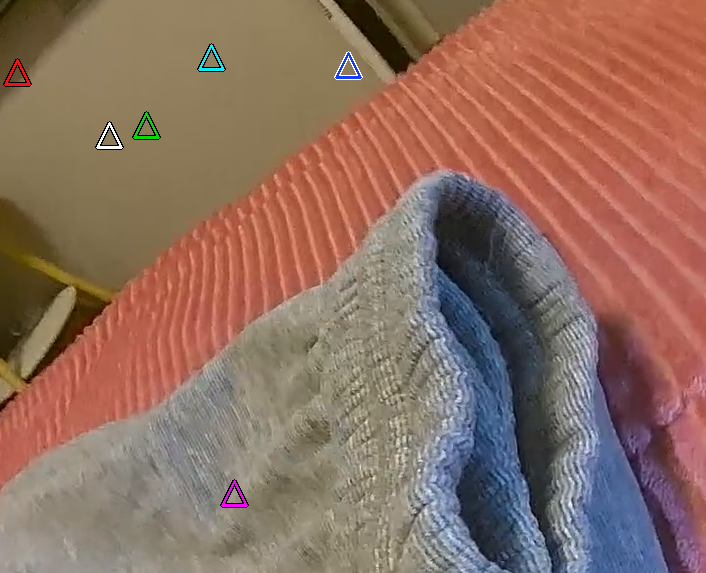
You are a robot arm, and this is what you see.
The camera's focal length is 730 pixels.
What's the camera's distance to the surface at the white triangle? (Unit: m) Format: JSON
{"value_m": 1.91}
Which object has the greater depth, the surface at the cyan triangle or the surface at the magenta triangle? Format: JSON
{"value": "surface at the cyan triangle"}
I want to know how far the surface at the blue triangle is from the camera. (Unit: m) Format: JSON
{"value_m": 1.88}
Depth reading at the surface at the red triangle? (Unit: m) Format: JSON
{"value_m": 1.78}
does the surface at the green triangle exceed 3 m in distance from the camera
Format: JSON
{"value": false}
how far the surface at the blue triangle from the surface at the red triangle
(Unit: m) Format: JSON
{"value_m": 0.89}
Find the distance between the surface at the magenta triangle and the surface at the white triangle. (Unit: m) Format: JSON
{"value_m": 1.89}
